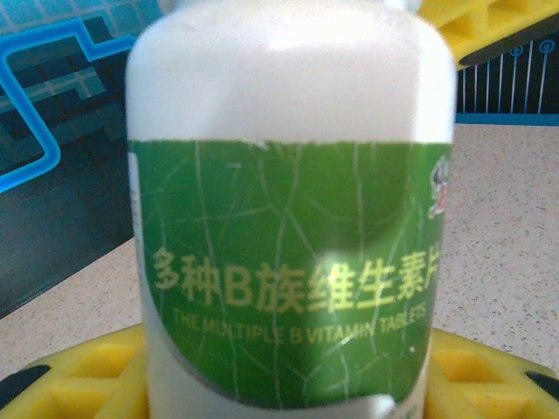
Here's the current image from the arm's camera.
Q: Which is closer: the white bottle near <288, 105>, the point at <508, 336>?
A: the white bottle near <288, 105>
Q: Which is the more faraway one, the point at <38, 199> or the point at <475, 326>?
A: the point at <38, 199>
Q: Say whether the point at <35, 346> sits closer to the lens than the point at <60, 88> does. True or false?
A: true
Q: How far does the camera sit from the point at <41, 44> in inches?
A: 16.1 in
